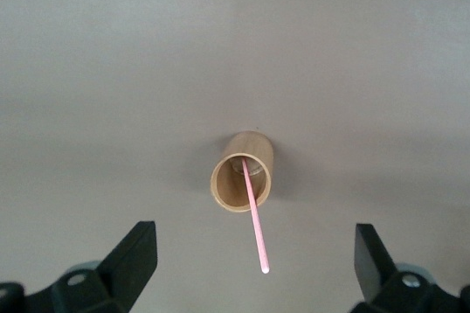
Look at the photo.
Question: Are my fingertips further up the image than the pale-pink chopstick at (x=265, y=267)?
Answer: Yes.

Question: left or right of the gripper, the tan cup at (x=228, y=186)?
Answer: Relative to my fingers, the tan cup at (x=228, y=186) is on my left.

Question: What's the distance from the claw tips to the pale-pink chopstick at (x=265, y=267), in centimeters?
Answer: The pale-pink chopstick at (x=265, y=267) lies roughly 22.0 cm from the fingertips.

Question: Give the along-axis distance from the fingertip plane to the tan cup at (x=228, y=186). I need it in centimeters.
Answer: The approach depth from the fingertips to the tan cup at (x=228, y=186) is about 30.5 cm.

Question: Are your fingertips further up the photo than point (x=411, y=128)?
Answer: No.

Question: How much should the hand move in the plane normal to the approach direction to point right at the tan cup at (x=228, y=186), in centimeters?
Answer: The sideways and vertical offset from the gripper's axis to the tan cup at (x=228, y=186) is 6.1 cm to the left and 8.8 cm down.

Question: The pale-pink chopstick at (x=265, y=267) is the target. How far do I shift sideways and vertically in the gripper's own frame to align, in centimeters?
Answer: Aligning the claw with the pale-pink chopstick at (x=265, y=267) in the tool frame takes 0.5 cm to the left and 13.0 cm down.

